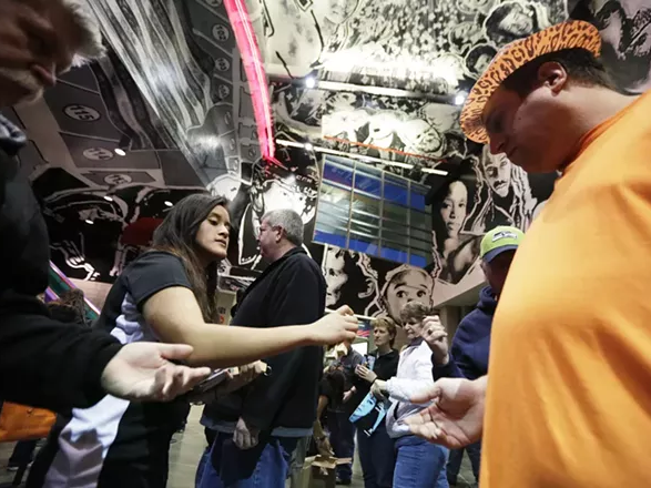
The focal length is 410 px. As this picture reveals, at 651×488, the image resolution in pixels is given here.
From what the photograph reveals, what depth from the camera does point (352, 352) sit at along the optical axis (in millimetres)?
4857

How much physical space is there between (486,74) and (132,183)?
19.9 ft

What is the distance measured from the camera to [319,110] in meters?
7.43

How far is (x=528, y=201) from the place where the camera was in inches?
200

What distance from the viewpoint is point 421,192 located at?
8.67 m

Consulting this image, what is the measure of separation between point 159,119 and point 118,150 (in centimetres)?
115

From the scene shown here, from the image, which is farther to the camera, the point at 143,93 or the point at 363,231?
the point at 363,231

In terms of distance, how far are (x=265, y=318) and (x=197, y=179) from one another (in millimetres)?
4264

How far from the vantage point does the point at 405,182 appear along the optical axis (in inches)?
336

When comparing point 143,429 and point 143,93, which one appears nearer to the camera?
point 143,429

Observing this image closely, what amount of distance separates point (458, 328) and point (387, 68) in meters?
4.85

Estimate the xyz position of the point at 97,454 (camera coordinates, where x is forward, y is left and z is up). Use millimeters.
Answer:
(1148, 636, -586)

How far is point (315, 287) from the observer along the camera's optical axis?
199 cm

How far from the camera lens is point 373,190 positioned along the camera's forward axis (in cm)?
815

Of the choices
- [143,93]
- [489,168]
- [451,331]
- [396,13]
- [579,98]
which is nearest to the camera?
[579,98]

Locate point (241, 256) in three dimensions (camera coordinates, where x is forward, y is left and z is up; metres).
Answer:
(8.02, 1.65, -0.25)

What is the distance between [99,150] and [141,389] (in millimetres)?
5108

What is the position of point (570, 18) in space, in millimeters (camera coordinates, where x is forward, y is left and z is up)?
(4224, -2576, 2370)

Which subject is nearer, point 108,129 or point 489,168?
point 108,129

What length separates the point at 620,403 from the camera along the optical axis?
0.52 meters

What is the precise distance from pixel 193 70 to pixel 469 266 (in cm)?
520

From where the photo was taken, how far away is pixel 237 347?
4.01 ft

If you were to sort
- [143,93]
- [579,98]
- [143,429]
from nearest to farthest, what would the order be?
[579,98]
[143,429]
[143,93]
